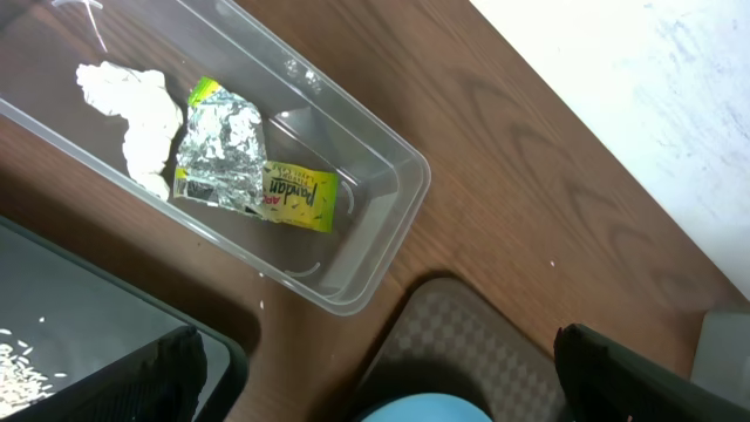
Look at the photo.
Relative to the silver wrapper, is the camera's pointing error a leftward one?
No.
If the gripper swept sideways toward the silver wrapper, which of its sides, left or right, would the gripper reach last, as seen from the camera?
Left.
